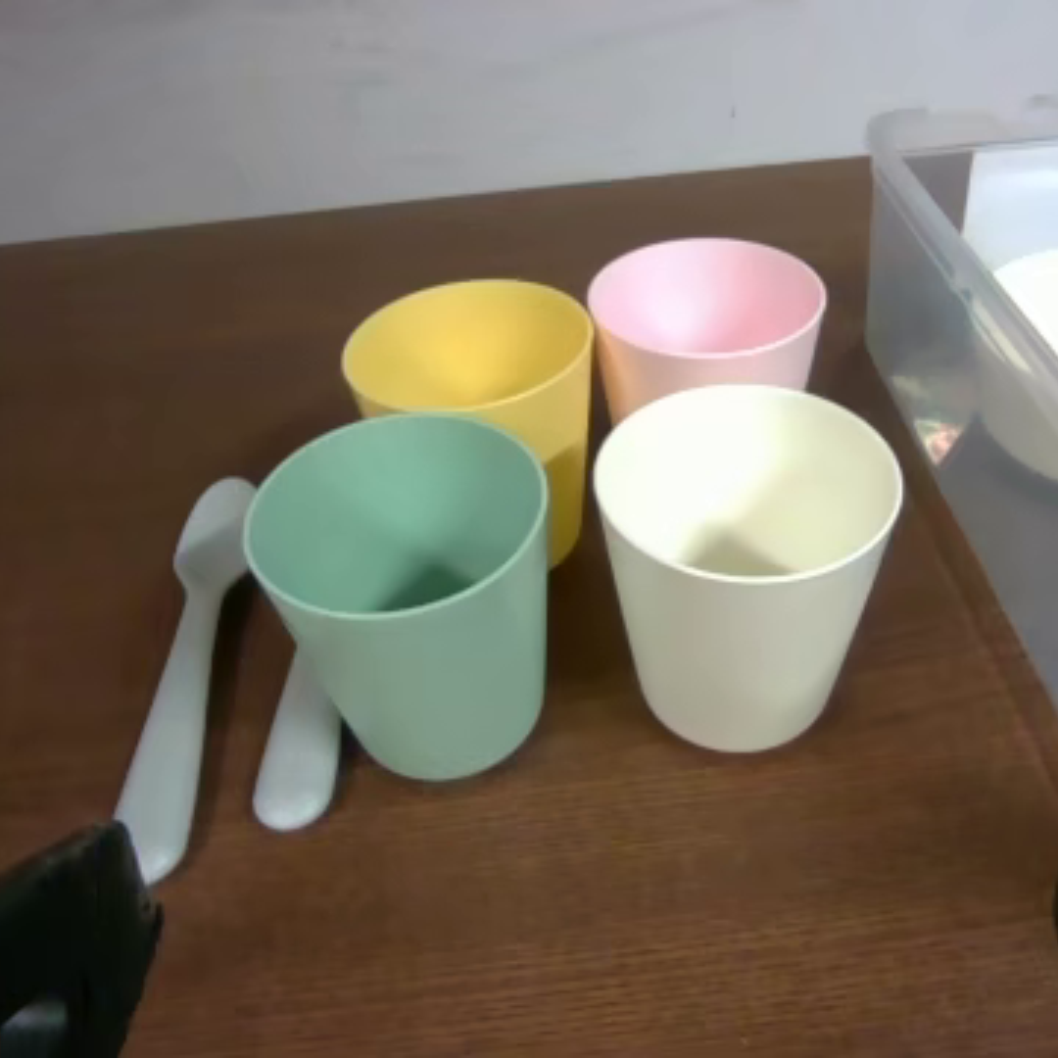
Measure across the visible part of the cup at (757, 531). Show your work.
True span: about 9.8 cm
Edge pixels: (726, 385), (801, 730)
Span in pixels = sqrt((801 - 726)^2 + (730 - 385)^2) = 353 px
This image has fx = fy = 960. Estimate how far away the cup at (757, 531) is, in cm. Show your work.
Distance = focal length * true span / span in pixels = 960 * 9.8 / 353 = 26.7 cm
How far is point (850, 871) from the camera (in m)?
0.248
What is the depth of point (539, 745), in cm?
28.2
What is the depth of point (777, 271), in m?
0.322
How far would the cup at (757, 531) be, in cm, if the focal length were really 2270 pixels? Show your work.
Distance = focal length * true span / span in pixels = 2270 * 9.8 / 353 = 63.0 cm
